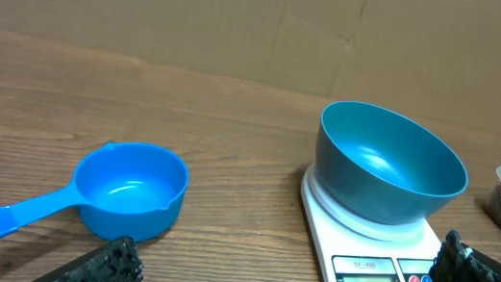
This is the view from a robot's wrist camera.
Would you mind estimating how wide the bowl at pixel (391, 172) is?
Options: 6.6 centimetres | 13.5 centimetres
13.5 centimetres
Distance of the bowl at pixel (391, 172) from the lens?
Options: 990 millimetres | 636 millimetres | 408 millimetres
408 millimetres
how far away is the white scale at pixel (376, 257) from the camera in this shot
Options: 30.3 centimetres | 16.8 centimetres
30.3 centimetres
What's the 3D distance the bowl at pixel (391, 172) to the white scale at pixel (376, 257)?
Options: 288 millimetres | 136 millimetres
136 millimetres
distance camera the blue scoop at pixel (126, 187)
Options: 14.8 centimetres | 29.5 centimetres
29.5 centimetres
